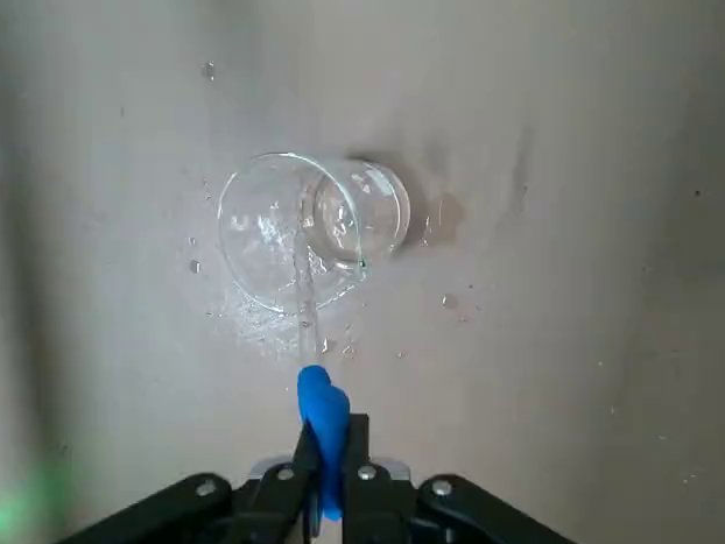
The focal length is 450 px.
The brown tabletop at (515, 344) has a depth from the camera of 0.343 meters.
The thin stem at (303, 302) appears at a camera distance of 0.398 meters.
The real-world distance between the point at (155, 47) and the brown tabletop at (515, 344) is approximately 0.393 meters.
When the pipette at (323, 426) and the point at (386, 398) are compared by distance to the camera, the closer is the pipette at (323, 426).
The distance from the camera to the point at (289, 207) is 0.383 meters.
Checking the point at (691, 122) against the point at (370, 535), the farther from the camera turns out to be the point at (691, 122).
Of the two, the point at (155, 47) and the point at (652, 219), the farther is the point at (155, 47).
